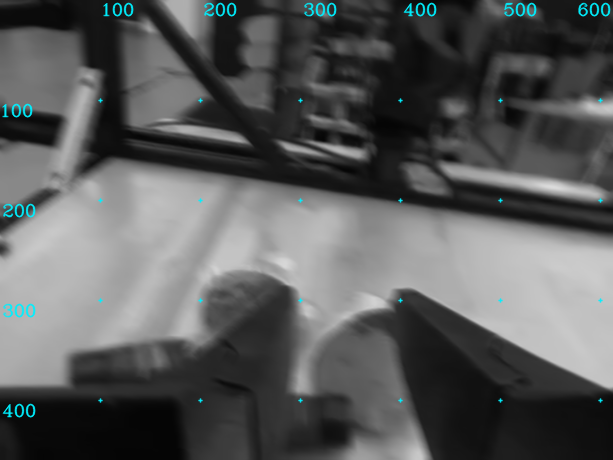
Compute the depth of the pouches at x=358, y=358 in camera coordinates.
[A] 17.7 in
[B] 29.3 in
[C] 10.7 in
C
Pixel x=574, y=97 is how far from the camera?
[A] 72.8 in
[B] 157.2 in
A
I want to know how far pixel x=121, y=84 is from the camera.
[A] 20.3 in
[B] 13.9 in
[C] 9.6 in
A
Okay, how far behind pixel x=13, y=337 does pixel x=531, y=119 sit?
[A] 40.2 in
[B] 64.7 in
B
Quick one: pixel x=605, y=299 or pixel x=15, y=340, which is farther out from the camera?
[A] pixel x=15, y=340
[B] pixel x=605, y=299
B
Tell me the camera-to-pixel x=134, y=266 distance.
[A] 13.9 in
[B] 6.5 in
A
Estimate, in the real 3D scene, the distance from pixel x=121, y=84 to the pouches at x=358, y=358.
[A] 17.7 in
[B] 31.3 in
A
